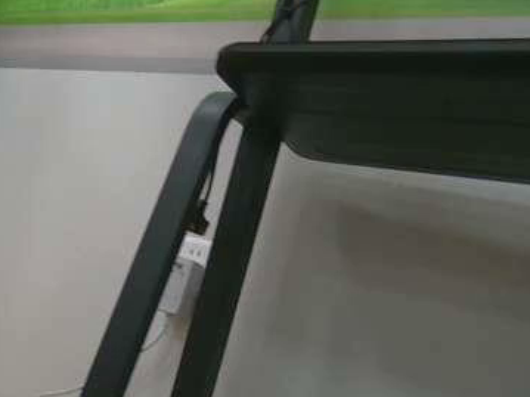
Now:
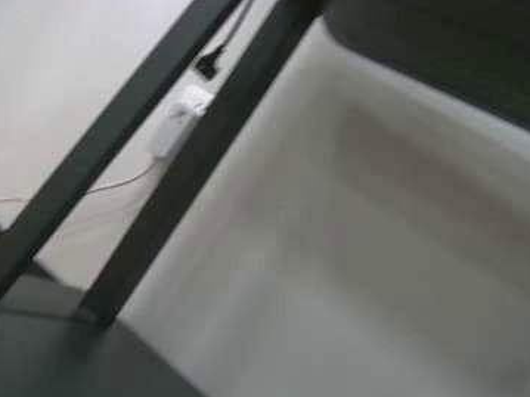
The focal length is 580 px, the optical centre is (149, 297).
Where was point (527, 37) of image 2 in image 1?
[504, 113]
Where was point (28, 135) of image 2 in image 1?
[34, 326]
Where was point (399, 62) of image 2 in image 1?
[374, 159]
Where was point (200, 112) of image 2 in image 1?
[201, 259]
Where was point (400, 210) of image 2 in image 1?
[430, 290]
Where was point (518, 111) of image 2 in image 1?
[509, 169]
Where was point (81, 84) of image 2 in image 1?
[72, 265]
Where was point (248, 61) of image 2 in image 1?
[233, 203]
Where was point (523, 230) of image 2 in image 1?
out of view
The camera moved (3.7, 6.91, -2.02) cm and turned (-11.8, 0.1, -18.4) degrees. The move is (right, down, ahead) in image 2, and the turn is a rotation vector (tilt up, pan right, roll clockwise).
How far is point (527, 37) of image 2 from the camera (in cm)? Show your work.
Same point in image 1: (504, 113)
Lens distortion: too large to triangulate
Depth by eye: about 48.5 cm
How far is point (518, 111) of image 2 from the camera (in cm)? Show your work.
Same point in image 1: (509, 169)
Lens distortion: too large to triangulate
Depth by eye: about 61.5 cm
